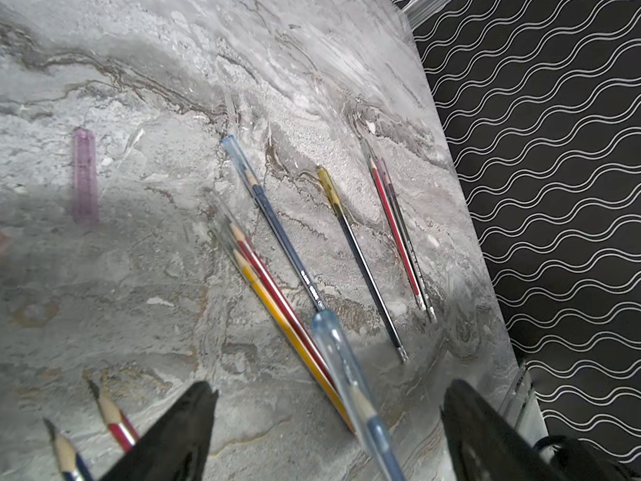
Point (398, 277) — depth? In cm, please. about 37 centimeters
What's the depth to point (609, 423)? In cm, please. about 53 centimeters
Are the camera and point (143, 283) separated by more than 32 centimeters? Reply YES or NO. NO
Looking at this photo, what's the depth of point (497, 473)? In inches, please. about 3 inches
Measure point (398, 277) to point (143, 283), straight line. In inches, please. about 10 inches
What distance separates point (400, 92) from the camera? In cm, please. about 52 centimeters
